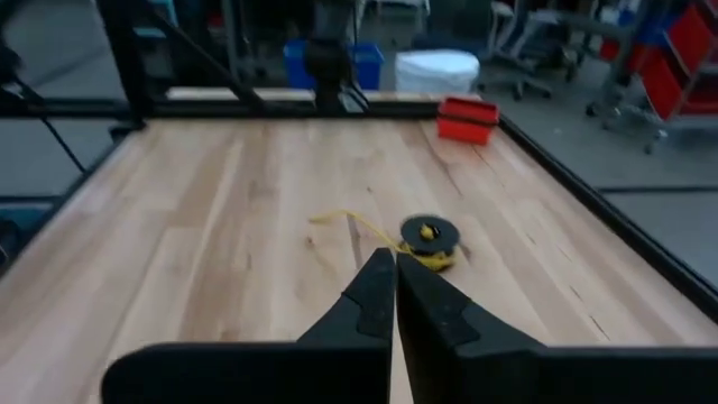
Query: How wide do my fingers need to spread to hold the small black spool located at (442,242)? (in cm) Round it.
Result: 6 cm
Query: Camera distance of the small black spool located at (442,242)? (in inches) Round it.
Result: 16 in
